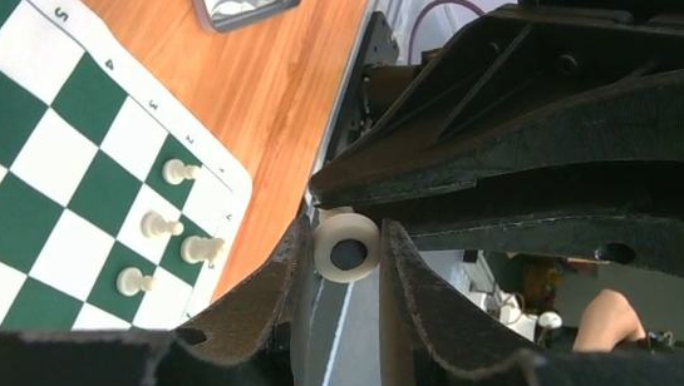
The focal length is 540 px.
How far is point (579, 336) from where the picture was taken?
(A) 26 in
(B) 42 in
(B) 42 in
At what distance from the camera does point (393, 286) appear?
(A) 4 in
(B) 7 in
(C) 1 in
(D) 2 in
(A) 4 in
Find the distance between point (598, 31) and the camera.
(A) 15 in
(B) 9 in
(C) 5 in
(C) 5 in
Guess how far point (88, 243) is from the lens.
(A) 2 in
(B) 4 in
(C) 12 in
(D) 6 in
(C) 12 in
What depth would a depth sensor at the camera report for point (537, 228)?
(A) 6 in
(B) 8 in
(A) 6 in
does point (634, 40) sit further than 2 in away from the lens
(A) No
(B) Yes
(B) Yes
